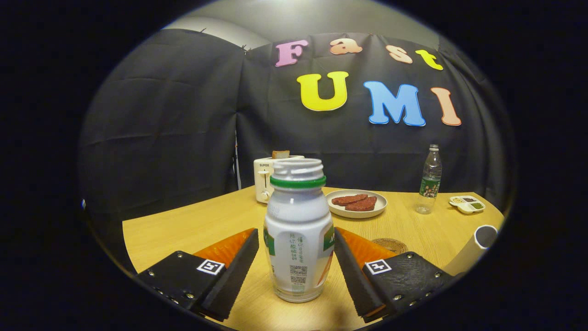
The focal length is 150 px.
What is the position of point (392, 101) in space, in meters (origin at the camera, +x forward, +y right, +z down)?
(0.596, 0.495, -0.422)

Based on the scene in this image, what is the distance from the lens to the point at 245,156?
907 millimetres

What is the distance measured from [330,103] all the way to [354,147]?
30.8 centimetres

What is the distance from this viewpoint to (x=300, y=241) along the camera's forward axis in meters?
0.098

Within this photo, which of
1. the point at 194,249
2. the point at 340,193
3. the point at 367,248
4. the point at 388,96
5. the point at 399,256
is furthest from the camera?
the point at 388,96

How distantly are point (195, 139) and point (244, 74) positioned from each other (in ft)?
2.155

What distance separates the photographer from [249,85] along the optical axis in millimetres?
826

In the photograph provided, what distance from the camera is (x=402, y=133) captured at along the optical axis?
608 millimetres

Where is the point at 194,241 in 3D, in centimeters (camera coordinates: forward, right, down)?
(20.7, -20.0, 15.3)

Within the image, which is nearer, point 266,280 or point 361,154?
point 266,280

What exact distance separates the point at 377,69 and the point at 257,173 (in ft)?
2.971

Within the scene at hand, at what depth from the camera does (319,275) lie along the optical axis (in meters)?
0.109

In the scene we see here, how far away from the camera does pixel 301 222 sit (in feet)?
0.326

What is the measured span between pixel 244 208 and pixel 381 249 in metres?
0.407

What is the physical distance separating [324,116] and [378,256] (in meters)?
0.803

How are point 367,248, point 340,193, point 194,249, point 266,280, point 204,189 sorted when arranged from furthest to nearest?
point 204,189 → point 340,193 → point 194,249 → point 266,280 → point 367,248

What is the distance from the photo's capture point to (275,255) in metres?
0.106

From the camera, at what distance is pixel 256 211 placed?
0.402 m

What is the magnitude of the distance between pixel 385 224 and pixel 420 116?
67.5 cm

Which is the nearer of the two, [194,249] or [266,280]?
[266,280]

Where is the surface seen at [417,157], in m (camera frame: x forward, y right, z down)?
(0.585, 0.604, -0.078)

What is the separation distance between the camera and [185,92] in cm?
54.2

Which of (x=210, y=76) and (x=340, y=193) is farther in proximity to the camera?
(x=210, y=76)
